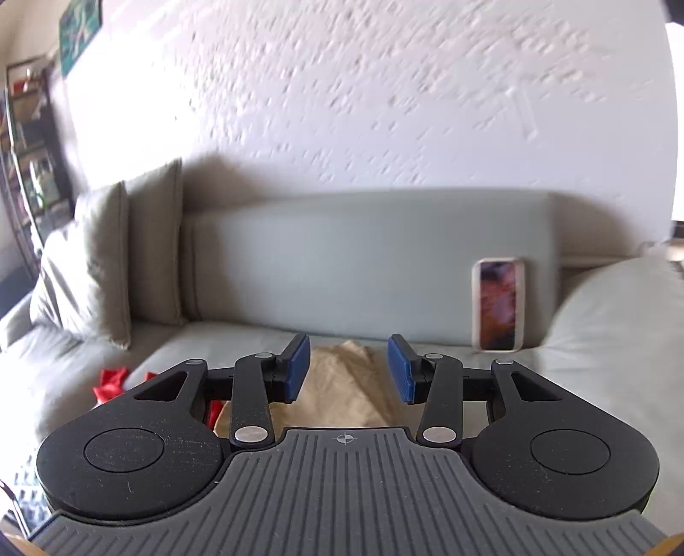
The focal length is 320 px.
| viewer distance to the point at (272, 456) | 0.051m. |
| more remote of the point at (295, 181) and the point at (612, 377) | The point at (295, 181). |
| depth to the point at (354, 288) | 0.660m. |
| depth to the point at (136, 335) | 0.767m. |
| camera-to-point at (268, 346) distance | 0.658m. |
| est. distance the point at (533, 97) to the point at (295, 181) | 0.592m. |
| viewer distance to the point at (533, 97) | 0.483m. |
